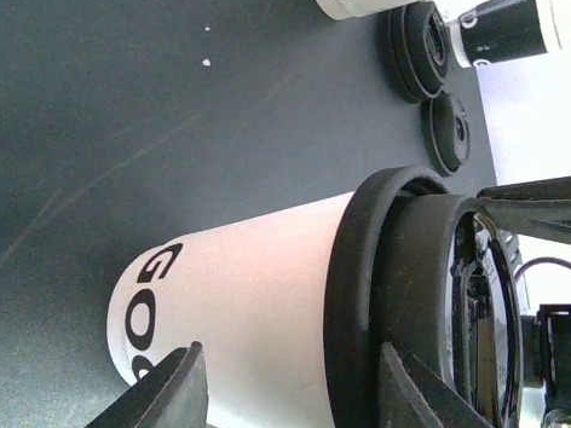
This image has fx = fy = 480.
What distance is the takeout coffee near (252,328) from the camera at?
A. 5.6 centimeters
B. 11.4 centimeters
B

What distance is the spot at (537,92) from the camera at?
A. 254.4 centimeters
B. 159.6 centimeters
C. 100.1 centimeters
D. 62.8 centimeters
D

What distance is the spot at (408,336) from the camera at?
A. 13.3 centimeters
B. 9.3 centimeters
B

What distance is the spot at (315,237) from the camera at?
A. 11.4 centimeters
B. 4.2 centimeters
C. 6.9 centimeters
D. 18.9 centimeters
A

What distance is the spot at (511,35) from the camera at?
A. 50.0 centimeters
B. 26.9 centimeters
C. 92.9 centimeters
A

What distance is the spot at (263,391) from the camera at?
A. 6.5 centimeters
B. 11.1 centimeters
B

